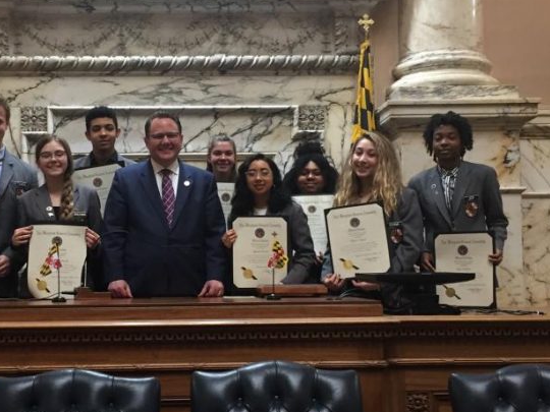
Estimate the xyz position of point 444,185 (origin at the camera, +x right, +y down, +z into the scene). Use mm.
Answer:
(968, -116, 5072)

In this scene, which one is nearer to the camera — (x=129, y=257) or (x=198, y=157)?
(x=129, y=257)

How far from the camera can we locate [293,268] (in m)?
4.68

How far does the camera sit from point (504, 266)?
6.62 metres

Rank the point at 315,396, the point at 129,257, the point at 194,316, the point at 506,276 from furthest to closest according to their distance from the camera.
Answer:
the point at 506,276
the point at 129,257
the point at 194,316
the point at 315,396

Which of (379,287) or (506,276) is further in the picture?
(506,276)

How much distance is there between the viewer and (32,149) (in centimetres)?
675

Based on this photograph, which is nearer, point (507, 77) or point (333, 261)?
point (333, 261)

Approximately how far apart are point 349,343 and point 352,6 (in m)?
4.16

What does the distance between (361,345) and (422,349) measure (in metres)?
0.25

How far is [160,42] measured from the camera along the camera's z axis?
22.9ft

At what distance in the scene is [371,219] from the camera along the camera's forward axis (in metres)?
4.38

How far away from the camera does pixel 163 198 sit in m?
4.50

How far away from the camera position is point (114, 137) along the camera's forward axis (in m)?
5.14

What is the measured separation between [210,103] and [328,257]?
242 cm

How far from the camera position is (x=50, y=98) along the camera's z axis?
22.3 ft

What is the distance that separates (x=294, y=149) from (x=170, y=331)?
3721mm

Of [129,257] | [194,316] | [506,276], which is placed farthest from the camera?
[506,276]

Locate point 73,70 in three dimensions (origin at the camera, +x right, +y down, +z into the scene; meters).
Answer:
(-1.60, -1.08, 6.81)

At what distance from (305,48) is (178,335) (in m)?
4.16

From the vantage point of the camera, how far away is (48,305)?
3.52 m

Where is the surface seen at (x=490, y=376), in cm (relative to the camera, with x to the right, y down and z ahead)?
(68, 54, 281)

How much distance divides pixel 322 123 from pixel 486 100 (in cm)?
127
